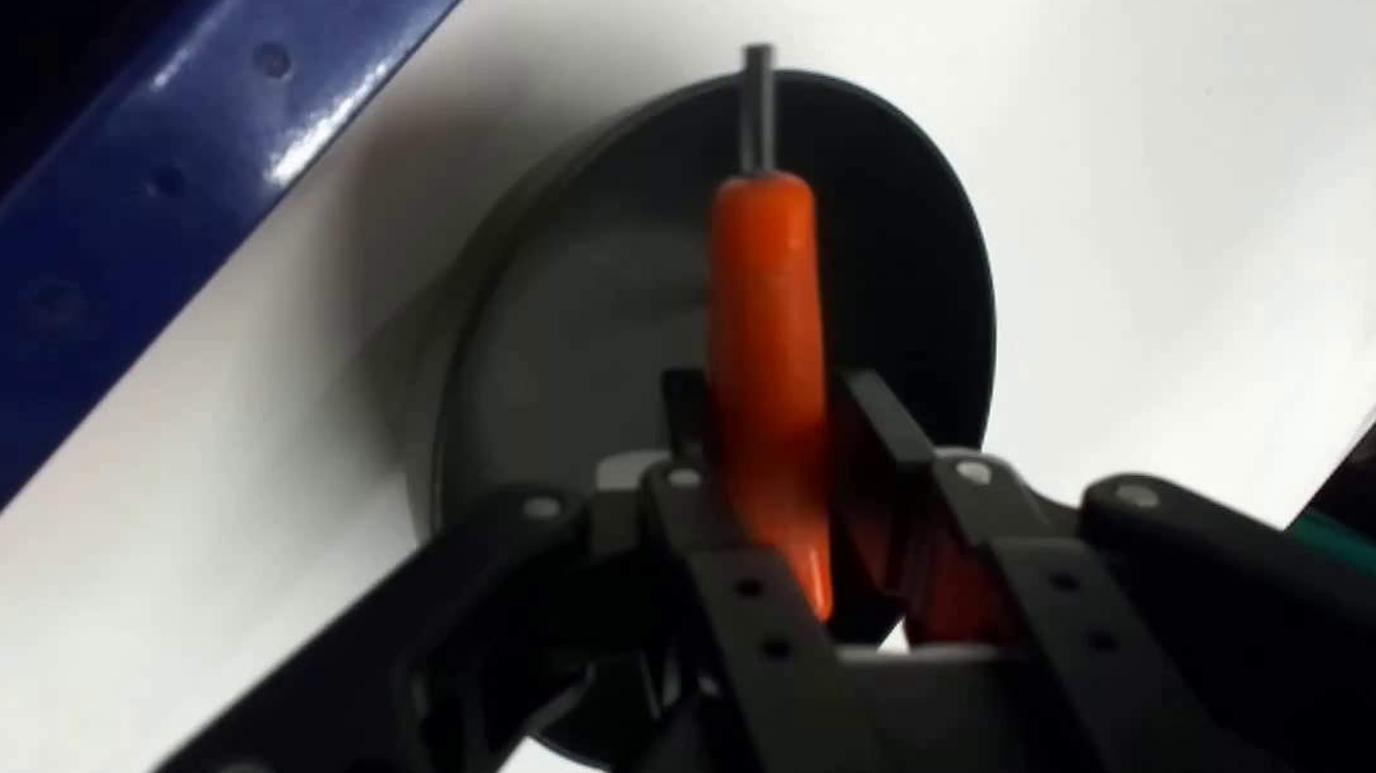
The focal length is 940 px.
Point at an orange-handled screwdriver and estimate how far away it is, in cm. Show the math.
Position in the image: (763, 216)
Endpoints: (708, 336), (821, 331)
Size in pixels = sqrt((821 - 708)**2 + (336 - 331)**2) = 113 px
Actual size ~ 1.8 cm
Distance = focal length * actual size / size in pixels = 940 * 1.8 / 113 = 15.0 cm
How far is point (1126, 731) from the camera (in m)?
0.08
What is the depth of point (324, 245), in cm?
17.1
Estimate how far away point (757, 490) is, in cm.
15.1
